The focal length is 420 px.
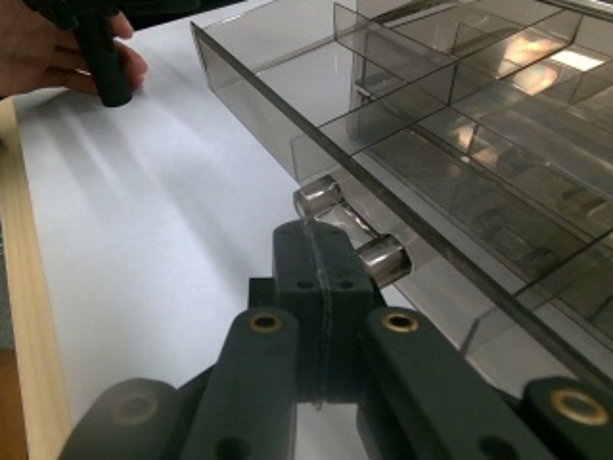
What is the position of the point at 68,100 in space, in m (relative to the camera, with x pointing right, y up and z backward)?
(-0.192, 0.104, -0.318)

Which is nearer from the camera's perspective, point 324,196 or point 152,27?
point 324,196

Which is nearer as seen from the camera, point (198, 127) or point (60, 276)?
point (60, 276)

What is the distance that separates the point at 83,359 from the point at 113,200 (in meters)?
0.100

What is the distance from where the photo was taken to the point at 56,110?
1.016ft

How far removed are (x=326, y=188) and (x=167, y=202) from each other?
0.132 meters

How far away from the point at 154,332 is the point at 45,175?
152mm

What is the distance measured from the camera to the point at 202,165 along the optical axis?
9.96 inches

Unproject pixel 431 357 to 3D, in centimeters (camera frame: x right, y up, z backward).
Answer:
(1.8, -1.9, -6.3)

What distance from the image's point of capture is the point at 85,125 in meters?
0.292

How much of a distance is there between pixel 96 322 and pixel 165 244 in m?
0.051

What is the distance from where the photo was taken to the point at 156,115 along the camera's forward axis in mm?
294

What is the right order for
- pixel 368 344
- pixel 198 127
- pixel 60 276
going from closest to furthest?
pixel 368 344, pixel 60 276, pixel 198 127

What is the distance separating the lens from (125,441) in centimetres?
4.8

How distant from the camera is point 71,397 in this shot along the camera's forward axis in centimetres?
15.8

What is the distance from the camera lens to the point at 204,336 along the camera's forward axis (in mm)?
175

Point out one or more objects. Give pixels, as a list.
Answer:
- small clear drawer handle (347, 230)

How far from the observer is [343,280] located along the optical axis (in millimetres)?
82
